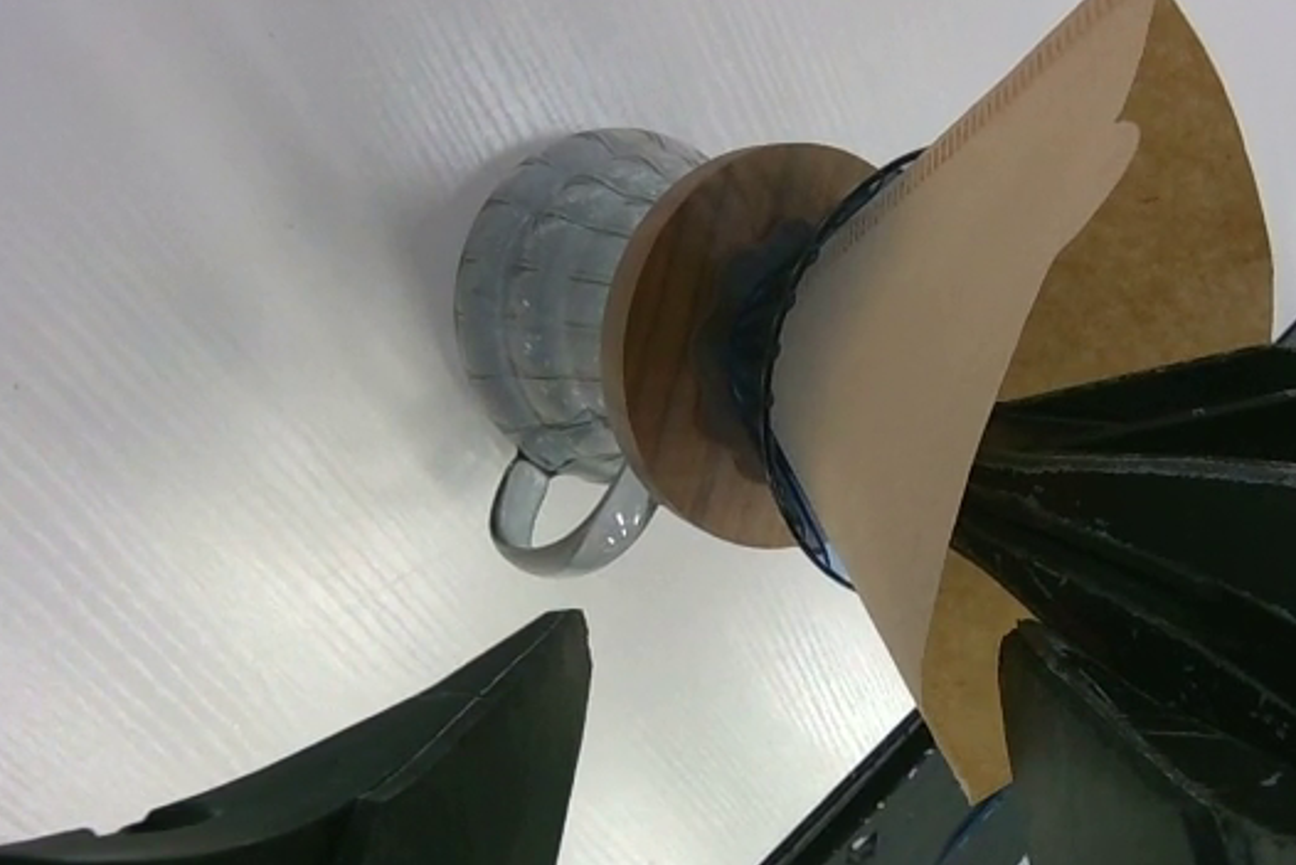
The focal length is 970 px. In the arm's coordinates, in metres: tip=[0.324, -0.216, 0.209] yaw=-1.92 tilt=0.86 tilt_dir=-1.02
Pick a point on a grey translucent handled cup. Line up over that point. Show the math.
Grey translucent handled cup: at (543, 247)
Where the gripper would land: (442, 469)
Offset right in the picture ≈ 0.020 m
Offset up in the picture ≈ 0.066 m
Picture right, in the arm's axes = (cos(yaw), sin(yaw)) = (cos(-1.92), sin(-1.92)) = (-0.342, -0.940)
Picture up, in the arm's axes = (-sin(yaw), cos(yaw)) = (0.940, -0.342)
Move = offset right × picture right + offset up × picture up = 0.020 × (-0.342, -0.940) + 0.066 × (0.940, -0.342) = (0.055, -0.041) m
Target = tip + move = (0.324, -0.216) + (0.055, -0.041) = (0.379, -0.257) m
Length of the move = √(0.055² + (-0.041)²) = 0.069 m
Lined up already (within 0.02 m)? 0.069 ≥ 0.02, so no
